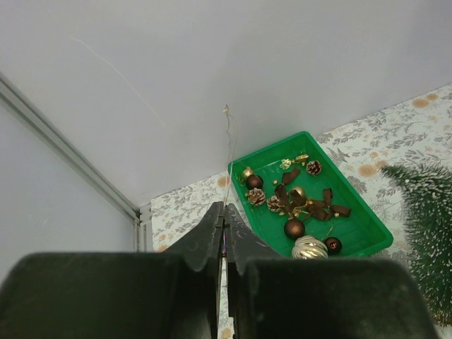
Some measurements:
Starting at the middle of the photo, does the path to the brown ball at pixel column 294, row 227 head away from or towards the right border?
towards

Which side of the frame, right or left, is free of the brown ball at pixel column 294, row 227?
left

